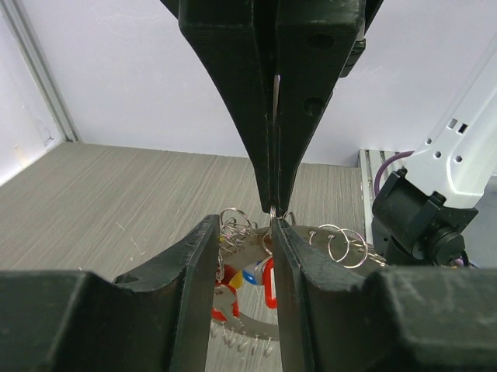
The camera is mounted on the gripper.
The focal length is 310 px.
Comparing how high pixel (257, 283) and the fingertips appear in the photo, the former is lower.
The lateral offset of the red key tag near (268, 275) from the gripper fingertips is 14 mm to the right.
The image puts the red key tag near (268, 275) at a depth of 182 mm.
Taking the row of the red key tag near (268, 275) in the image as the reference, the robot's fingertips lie above it.
